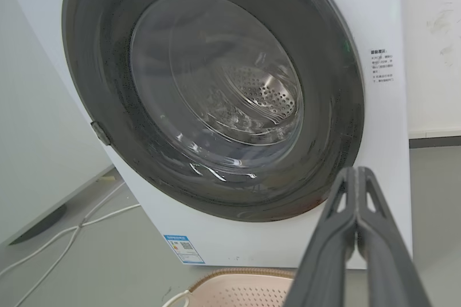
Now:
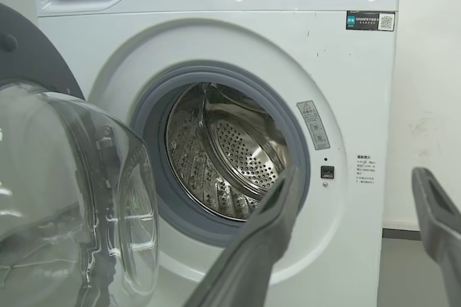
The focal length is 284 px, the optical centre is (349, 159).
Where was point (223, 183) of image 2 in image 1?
[243, 116]
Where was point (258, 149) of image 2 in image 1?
[269, 77]
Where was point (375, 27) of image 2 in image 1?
out of view
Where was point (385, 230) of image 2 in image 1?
[412, 141]
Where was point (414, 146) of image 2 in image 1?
[434, 45]
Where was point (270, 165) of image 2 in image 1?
[284, 92]
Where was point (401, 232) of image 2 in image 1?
[428, 141]
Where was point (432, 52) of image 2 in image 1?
out of view
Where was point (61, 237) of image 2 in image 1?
moved
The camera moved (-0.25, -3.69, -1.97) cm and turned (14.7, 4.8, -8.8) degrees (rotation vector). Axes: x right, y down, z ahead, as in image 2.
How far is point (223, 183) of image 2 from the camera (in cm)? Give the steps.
Match in image 1: (243, 116)
Lens distortion: small
With the camera's turn undone = (243, 116) rotated by (-14.7, -4.8, 8.8) degrees = (219, 171)
Disparity in y = 171 - 183 = -12 px
Pixels from centre = 171 - 159 = 12 px
Depth = (focal length · move down - pixels from centre · move ahead) / disparity = (284 · (-3.69) - 12 · (-1.97)) / (-12) = (-1047.96 - (-23.64)) / (-12) = -1024.32 / (-12) = 85.4 cm
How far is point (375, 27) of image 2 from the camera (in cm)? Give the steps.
Match in image 1: out of view, so can't triangulate
Depth by eye ≈ 39.4 cm
